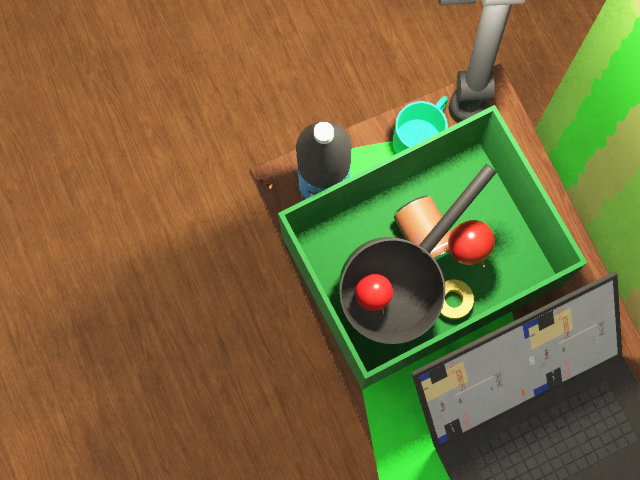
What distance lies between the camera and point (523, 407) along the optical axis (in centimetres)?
186.1

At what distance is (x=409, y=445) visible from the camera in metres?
1.859

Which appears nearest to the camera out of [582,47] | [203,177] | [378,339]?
[378,339]

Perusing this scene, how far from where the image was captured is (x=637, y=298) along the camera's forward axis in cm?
245.2

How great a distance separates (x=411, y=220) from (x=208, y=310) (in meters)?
0.879

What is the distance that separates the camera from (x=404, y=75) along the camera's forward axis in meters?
2.756

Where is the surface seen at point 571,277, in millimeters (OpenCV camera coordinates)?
(425, 63, 1867)

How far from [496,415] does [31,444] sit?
1.204 meters

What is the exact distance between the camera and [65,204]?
268.4cm

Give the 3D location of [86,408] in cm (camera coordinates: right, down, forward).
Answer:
(-54.3, 39.2, 257.0)

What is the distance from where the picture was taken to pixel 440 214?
1.895m

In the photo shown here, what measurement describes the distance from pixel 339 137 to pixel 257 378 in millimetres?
1018

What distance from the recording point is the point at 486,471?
1.836 meters

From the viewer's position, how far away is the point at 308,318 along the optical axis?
261.5cm

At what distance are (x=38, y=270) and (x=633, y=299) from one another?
1390mm

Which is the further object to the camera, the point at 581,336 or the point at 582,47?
the point at 582,47

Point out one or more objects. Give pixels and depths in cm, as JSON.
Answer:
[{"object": "bottle", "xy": [322, 157], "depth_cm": 170.1}, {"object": "pot", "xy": [404, 277], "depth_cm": 186.1}]

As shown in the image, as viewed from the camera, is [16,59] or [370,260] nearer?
[370,260]
